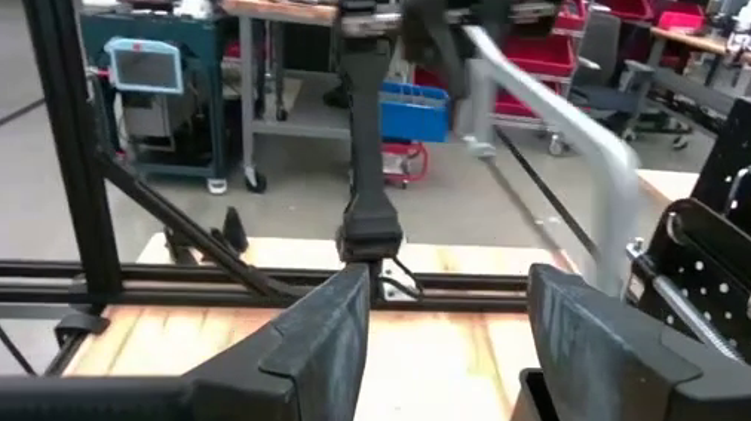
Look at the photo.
**Question:** Check the distance from my fingertips to the hook near [748, 171]. [inches] Just the number.
**Answer:** 11.7

